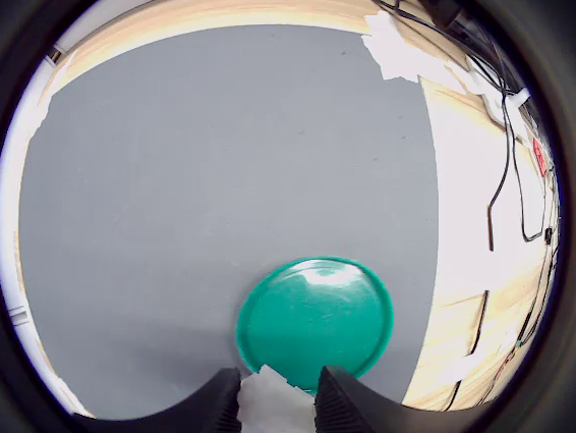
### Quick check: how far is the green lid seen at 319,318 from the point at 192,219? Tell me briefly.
roughly 8.5 centimeters

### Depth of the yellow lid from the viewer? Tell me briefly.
I don't see any yellow lid in this image.

